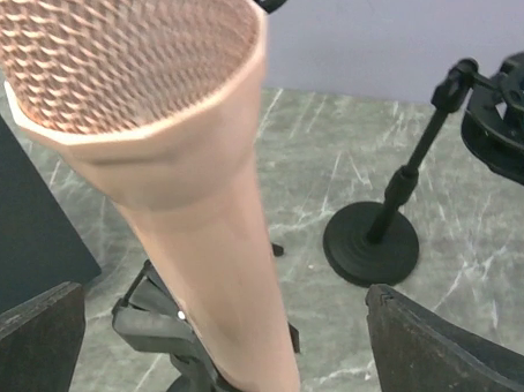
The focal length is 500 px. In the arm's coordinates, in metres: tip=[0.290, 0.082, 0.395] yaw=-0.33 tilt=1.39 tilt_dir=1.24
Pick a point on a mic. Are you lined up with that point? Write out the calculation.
Mic: at (129, 34)
Going straight down, the gripper lands at: (223, 293)
Error right in the picture ~ -0.009 m
Error up in the picture ~ 0.003 m
Picture right, in the arm's axes = (cos(yaw), sin(yaw)) = (cos(-0.33), sin(-0.33)) = (0.946, -0.324)
Picture up, in the arm's axes = (-sin(yaw), cos(yaw)) = (0.324, 0.946)
Move = error right * picture right + error up * picture up = -0.009 * (0.946, -0.324) + 0.003 * (0.324, 0.946) = (-0.008, 0.006) m
New position = tip + move = (0.290, 0.082) + (-0.008, 0.006) = (0.282, 0.088) m
Length of the move = sqrt((-0.008)**2 + 0.006**2) = 0.010 m
Lined up (within 0.02 m)? 0.010 < 0.02, so yes
